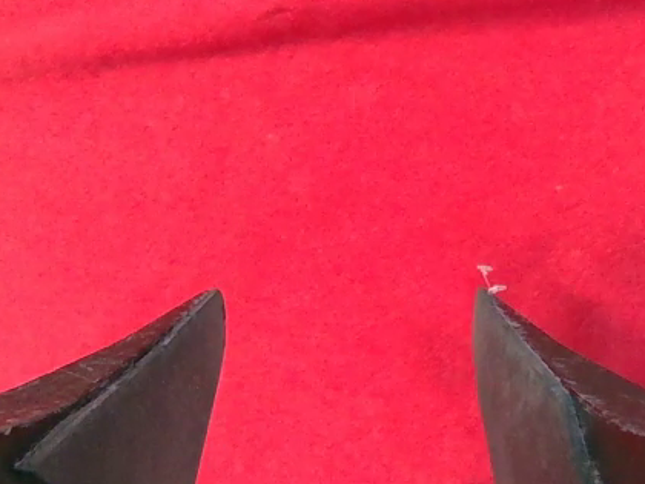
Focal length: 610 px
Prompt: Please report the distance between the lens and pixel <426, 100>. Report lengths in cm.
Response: 20.1 cm

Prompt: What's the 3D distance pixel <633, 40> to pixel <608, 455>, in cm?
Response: 15.8 cm

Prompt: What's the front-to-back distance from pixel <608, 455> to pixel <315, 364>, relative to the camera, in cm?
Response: 17.2 cm

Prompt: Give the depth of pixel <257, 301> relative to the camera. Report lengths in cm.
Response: 23.7 cm

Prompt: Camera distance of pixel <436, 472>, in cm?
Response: 22.7 cm

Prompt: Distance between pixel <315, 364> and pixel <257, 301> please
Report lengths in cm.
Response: 3.3 cm

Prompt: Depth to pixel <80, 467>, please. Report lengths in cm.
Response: 8.0 cm

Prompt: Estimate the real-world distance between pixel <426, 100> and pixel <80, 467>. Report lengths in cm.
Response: 15.8 cm

